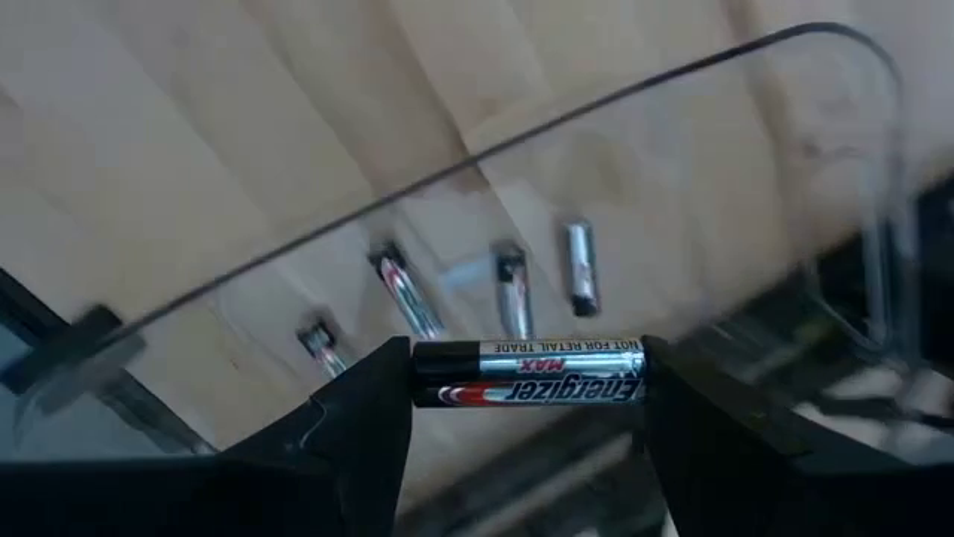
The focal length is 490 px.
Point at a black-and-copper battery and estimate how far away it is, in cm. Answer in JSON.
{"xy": [544, 372], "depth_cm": 9.7}
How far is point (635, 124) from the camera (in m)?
0.224
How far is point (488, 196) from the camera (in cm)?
22.6
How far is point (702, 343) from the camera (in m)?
0.267
